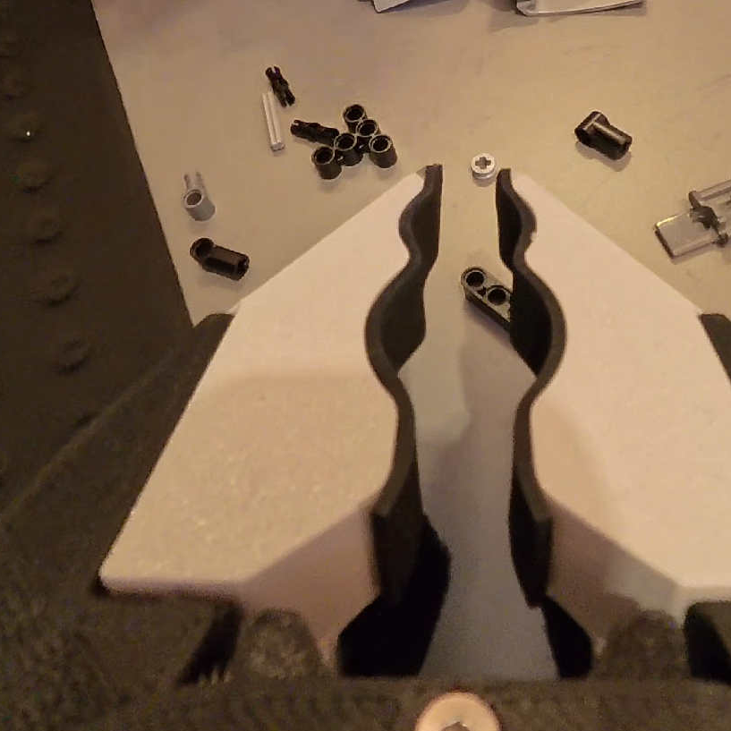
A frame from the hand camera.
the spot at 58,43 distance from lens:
255mm.
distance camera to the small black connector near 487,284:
189mm.
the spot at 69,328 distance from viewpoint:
203mm.
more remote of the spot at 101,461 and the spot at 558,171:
The spot at 558,171.
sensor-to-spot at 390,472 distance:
76mm.
